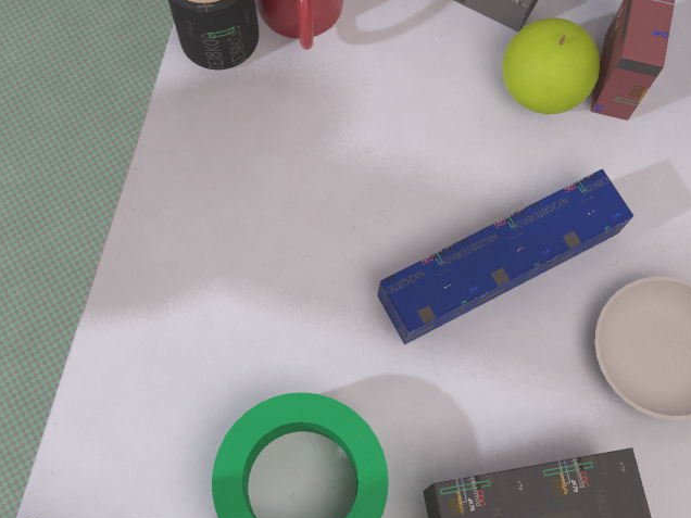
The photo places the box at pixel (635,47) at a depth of 26 inches.
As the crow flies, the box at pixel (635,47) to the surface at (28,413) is 47 inches.
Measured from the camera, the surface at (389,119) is 29 inches away.
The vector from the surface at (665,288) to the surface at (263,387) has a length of 12 inches.
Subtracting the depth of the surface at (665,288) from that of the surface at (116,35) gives 42 inches.
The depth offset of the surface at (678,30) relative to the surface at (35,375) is -30 inches.
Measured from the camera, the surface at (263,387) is 27 inches away.
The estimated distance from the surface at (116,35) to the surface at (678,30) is 48 inches.
